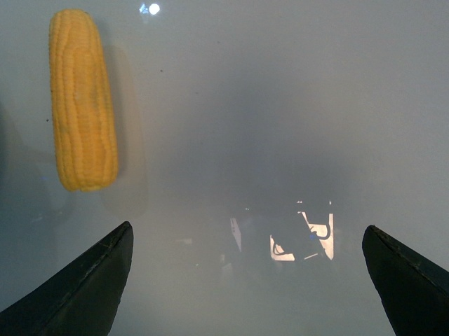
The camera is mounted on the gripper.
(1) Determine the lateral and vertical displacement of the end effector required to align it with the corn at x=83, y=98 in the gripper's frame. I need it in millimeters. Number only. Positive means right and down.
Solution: -124, -8
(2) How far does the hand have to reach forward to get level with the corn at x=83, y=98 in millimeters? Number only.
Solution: 150
